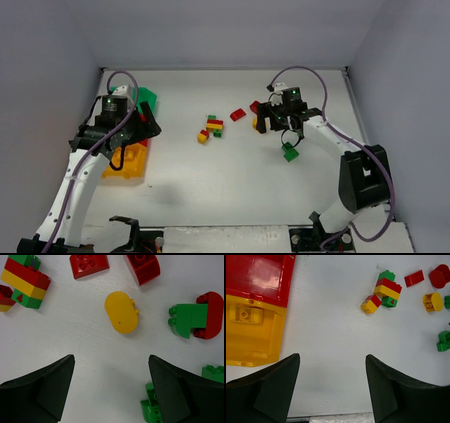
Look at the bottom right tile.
Aligning the TCP with the yellow brick at pixel (245,314) requires a shift to the left.
Ignoring sideways offset, the yellow brick at pixel (245,314) is ahead of the fingertips along the gripper's axis by 13.8 centimeters.
